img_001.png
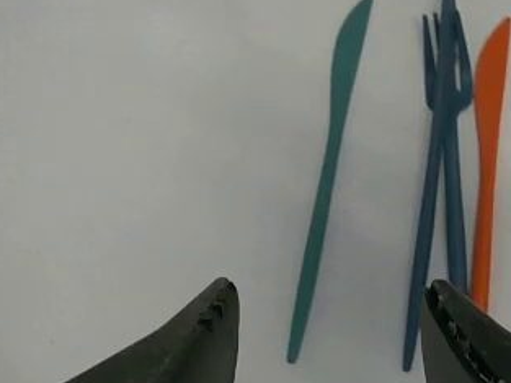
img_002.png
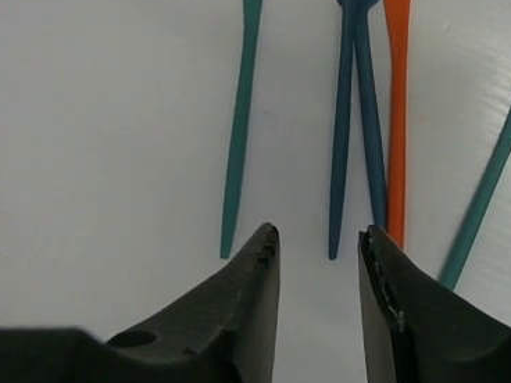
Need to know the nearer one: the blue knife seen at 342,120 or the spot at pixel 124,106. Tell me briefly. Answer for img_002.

The blue knife seen at 342,120 is nearer the lens.

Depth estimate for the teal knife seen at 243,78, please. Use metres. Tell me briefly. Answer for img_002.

About 0.281 metres from the camera.

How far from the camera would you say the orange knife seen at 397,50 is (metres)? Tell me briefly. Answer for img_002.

It's roughly 0.252 metres from the lens.

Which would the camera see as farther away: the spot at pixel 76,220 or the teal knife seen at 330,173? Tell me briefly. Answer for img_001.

The spot at pixel 76,220 is deeper.

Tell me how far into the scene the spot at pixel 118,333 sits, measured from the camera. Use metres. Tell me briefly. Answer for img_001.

0.371 metres, roughly.

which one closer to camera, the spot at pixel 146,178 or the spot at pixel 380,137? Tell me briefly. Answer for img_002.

The spot at pixel 380,137, I think.

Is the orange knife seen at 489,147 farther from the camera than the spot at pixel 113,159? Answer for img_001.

No.

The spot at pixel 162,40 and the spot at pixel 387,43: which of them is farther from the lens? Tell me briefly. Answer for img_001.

The spot at pixel 162,40.

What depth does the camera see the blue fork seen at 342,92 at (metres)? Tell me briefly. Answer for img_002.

It's roughly 0.263 metres from the lens.

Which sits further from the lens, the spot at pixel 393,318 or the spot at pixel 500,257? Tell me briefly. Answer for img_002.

The spot at pixel 500,257, I'd say.

